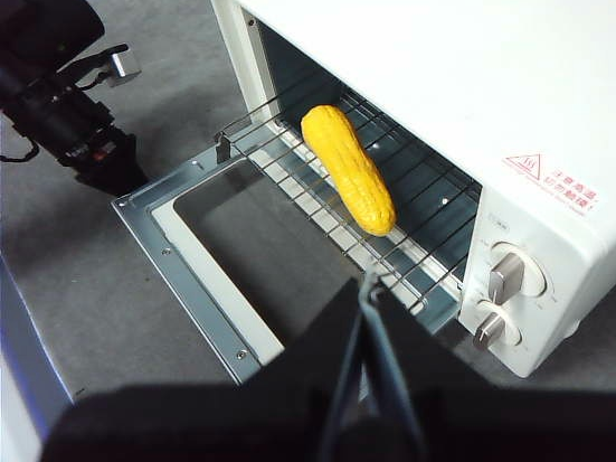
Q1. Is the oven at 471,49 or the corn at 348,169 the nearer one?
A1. The oven

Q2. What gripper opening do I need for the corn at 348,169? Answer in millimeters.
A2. About 34 mm

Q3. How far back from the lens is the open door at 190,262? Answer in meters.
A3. About 0.471 m

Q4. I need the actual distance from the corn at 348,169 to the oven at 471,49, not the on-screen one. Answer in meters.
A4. About 0.128 m

